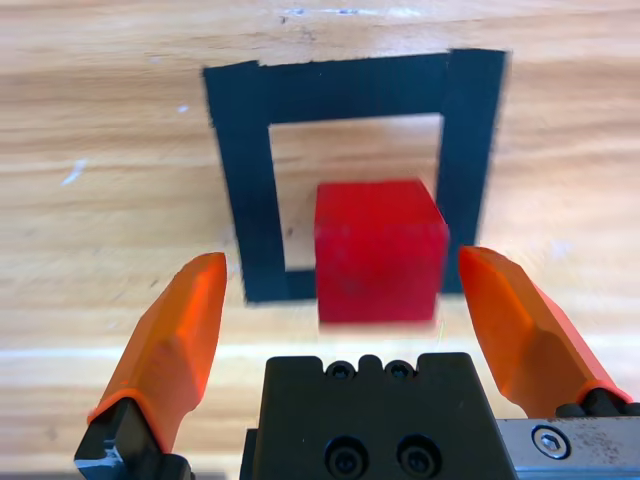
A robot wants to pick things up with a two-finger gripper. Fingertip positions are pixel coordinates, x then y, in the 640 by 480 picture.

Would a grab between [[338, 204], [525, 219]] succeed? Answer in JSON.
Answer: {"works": false, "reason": "finger_hits_object"}

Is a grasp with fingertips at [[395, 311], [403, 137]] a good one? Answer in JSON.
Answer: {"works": true}

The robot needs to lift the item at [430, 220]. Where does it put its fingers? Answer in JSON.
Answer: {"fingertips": [[288, 235], [448, 235]]}

